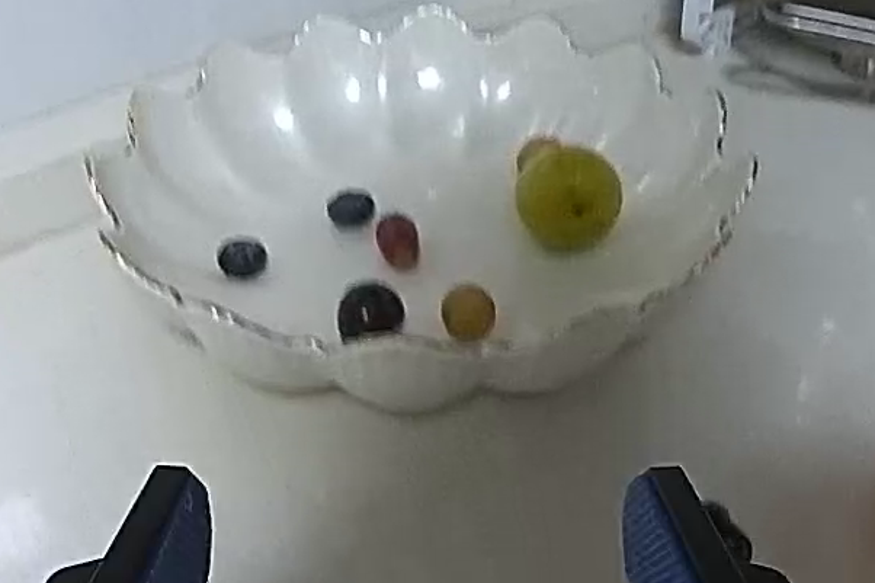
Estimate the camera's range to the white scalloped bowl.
48.8 centimetres
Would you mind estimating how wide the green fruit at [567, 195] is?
4.8 centimetres
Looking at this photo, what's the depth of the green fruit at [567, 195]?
38.7 centimetres
